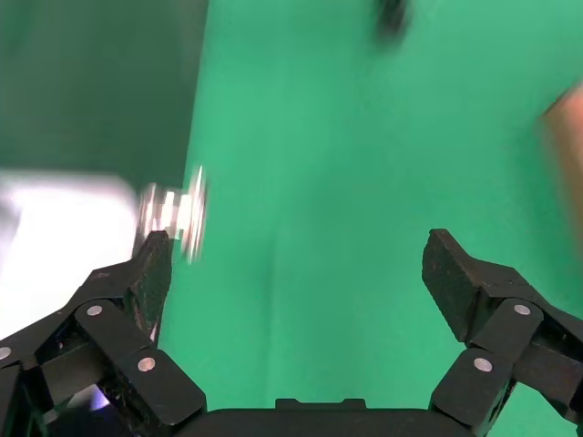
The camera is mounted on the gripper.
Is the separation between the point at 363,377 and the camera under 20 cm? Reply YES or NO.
NO.
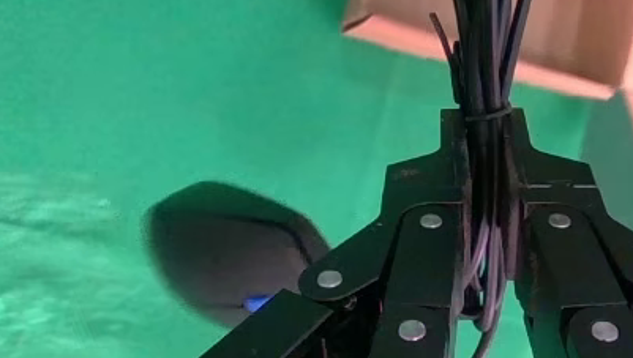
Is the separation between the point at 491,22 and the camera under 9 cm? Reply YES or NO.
NO.
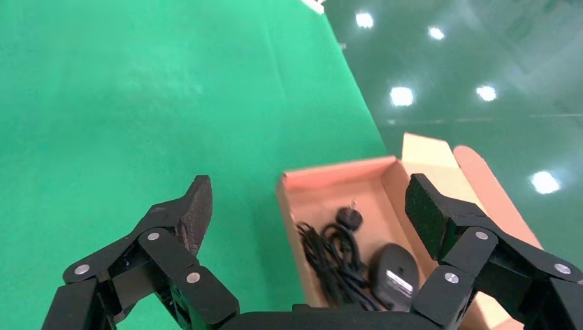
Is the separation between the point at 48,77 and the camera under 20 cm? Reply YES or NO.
NO.
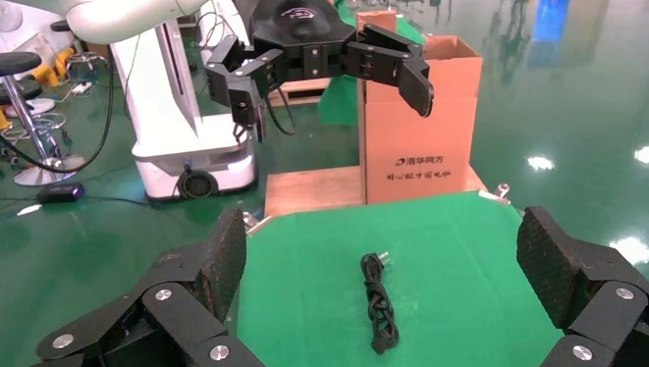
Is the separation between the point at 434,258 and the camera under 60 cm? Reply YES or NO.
NO.
